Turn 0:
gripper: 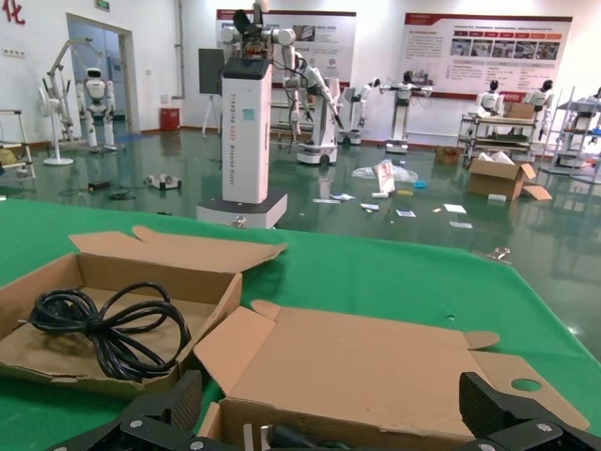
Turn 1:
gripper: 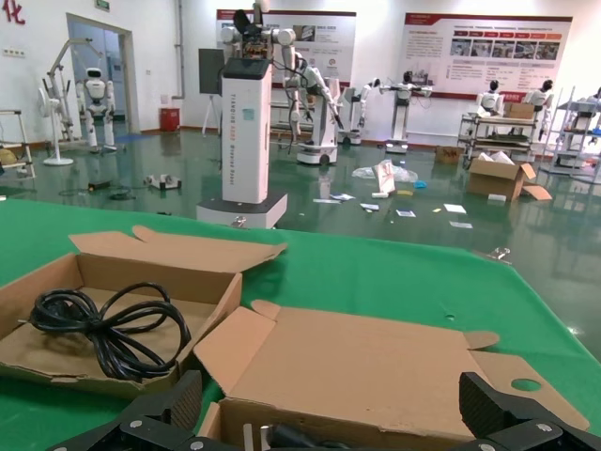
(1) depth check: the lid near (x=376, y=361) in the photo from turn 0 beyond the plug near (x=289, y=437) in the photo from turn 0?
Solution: Yep
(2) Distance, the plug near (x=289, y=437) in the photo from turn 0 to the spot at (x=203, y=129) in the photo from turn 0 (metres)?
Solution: 7.45 meters
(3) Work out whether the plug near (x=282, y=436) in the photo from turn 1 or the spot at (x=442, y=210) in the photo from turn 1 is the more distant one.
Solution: The spot at (x=442, y=210) in the photo from turn 1
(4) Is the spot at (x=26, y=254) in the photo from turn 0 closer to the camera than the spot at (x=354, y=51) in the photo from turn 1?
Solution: Yep
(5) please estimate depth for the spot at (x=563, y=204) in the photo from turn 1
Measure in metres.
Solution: 4.28 meters
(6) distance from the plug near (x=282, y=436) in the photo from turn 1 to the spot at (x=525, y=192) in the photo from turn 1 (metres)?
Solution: 5.31 meters
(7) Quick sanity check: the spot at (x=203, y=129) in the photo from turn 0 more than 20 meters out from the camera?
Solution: Nope
